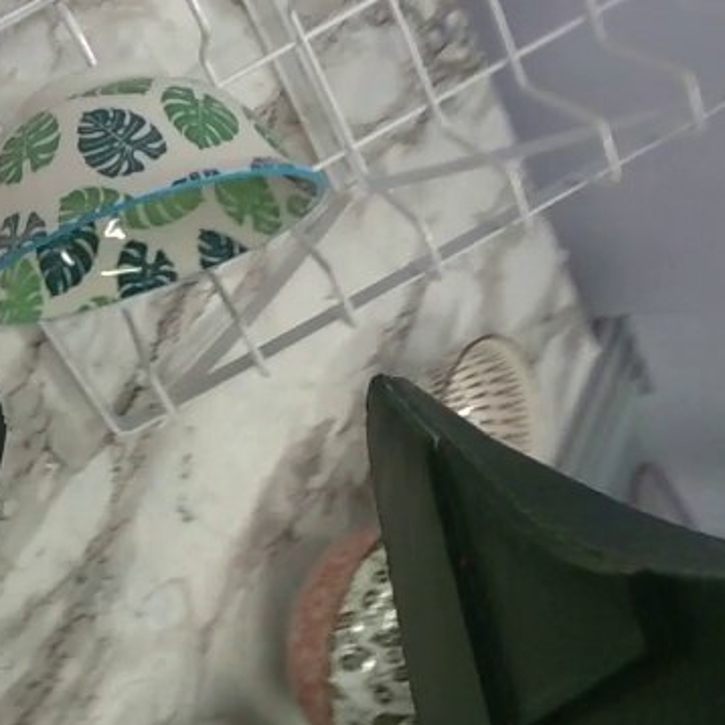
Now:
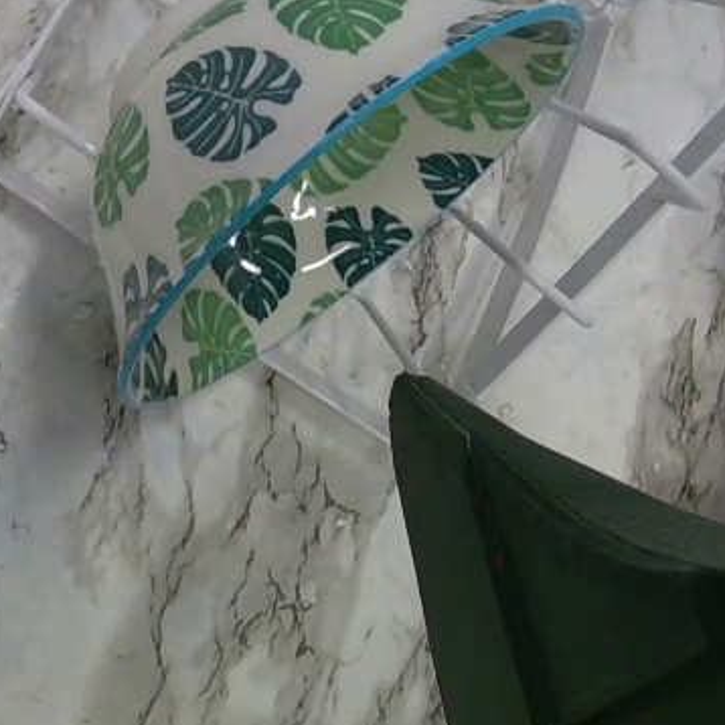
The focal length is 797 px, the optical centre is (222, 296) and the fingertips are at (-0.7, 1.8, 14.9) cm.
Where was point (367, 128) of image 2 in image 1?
[177, 196]
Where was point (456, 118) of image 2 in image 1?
[235, 212]
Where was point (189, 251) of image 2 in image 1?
[65, 218]
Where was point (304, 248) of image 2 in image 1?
[102, 258]
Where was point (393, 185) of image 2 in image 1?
[178, 240]
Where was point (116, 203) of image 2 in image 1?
[18, 171]
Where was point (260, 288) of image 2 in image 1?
[60, 273]
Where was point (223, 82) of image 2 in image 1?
[120, 130]
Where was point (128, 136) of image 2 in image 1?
[44, 134]
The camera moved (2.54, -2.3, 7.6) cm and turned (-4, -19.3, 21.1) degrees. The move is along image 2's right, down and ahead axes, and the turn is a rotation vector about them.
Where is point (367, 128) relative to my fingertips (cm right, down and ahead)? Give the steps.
Match in image 1: (177, 196)
Lens distortion: small
Corrected for the turn = (177, 196) rotated by (4, 19.3, -21.1) degrees = (400, 109)
Parallax in x = 400 - 367 = 33 px
Pixels from centre = 400 - 222 = 178 px
Depth = (focal length * move right - pixels from centre * move ahead) / parallax = (797 * 2.54 - 178 * 7.6) / 33 = (2024.38 - 1352.8) / 33 = 671.58 / 33 = 20.4 cm
Right of the camera = (x - centre x) * depth / focal length = (367 - 222) * 20.4 / 797 = 3.7 cm
Down from the camera = (y - centre y) * depth / focal length = (128 - 296) * 20.4 / 797 = -4.3 cm
Offset = (right, down, depth) - fingertips = (3.7, -4.3, 20.4) - (-0.7, 1.8, 14.9) = (4.4, -6.1, 5.5) cm
Would the fingertips close on that exact spot? no
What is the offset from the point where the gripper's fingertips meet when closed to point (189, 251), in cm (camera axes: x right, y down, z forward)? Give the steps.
Match in image 1: (65, 218)
Lens distortion: small
Corrected for the turn = (65, 218) rotated by (4, 19.3, -21.1) degrees = (302, 176)
Parallax in x = 302 - 189 = 113 px
Pixels from centre = 302 - 222 = 80 px
Depth = (focal length * move right - pixels from centre * move ahead) / parallax = (797 * 2.54 - 80 * 7.6) / 113 = (2024.38 - 608) / 113 = 1416.38 / 113 = 12.5 cm
Right of the camera = (x - centre x) * depth / focal length = (189 - 222) * 12.5 / 797 = -0.5 cm
Down from the camera = (y - centre y) * depth / focal length = (251 - 296) * 12.5 / 797 = -0.7 cm
Offset = (right, down, depth) - fingertips = (-0.5, -0.7, 12.5) - (-0.7, 1.8, 14.9) = (0.2, -2.5, -2.4) cm
Would the fingertips close on that exact spot? no
